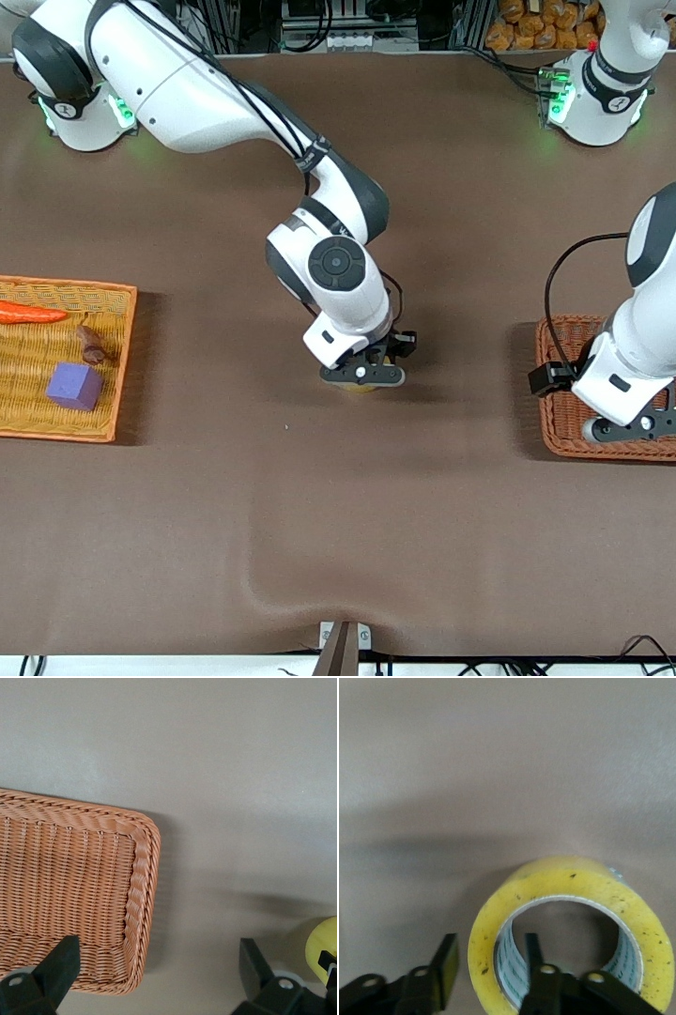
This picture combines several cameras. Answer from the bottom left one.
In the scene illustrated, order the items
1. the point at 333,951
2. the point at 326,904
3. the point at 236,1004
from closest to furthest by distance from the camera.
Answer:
the point at 333,951 → the point at 326,904 → the point at 236,1004

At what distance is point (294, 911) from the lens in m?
0.405

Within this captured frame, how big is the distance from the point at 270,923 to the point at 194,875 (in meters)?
0.142

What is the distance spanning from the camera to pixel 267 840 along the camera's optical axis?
0.387 meters

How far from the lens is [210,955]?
41.8cm

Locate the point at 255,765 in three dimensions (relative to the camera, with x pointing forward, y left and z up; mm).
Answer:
(371, -119, 112)

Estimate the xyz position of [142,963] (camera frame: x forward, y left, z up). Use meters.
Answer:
(0.350, 0.034, -0.151)

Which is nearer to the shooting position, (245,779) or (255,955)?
(255,955)

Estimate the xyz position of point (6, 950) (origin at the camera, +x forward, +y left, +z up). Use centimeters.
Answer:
(38.7, 22.8, -14.7)

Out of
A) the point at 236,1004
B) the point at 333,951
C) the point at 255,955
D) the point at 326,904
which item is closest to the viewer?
the point at 255,955

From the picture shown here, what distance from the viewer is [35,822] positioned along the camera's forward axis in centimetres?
37.8

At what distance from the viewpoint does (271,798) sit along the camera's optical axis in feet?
1.240

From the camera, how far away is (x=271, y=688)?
1.162 ft

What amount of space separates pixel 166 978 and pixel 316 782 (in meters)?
0.367

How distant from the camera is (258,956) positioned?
0.408 feet

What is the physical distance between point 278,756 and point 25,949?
0.448 metres

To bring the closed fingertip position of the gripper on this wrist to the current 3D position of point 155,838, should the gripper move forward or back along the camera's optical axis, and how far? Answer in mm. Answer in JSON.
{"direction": "forward", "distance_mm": 159}

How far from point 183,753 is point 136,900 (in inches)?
8.25

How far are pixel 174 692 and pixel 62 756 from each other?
0.171 m

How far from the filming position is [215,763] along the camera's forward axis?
371mm

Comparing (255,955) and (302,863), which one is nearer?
(255,955)

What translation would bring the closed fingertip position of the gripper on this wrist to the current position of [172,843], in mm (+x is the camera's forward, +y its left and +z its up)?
(226, -12, 68)

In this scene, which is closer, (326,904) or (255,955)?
(255,955)

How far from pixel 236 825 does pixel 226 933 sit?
0.166m

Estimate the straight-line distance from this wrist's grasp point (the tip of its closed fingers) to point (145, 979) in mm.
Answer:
302

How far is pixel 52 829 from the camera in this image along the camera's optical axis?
381 millimetres

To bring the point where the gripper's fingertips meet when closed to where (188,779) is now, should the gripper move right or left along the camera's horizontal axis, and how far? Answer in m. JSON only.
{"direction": "right", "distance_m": 0.033}
